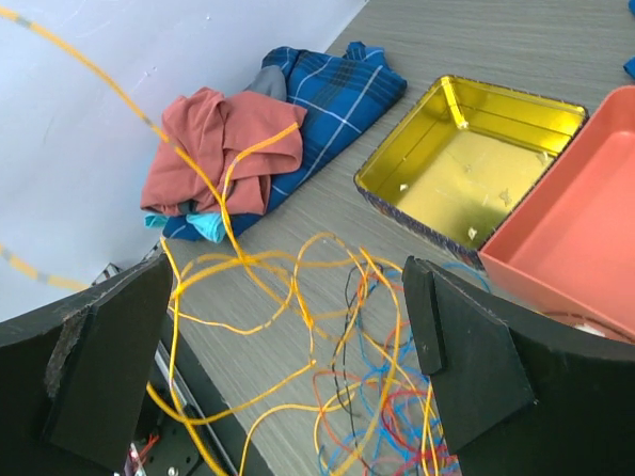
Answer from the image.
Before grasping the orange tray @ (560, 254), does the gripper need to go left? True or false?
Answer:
False
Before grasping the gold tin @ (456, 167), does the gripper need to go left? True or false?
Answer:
False
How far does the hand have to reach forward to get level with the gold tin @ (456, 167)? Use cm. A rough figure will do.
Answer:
26 cm more.
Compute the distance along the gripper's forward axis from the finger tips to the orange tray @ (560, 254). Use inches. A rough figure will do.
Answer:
About 5 in along the axis.
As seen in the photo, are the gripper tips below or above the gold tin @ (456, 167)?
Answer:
The gripper tips appear below the gold tin @ (456, 167) in the photo.
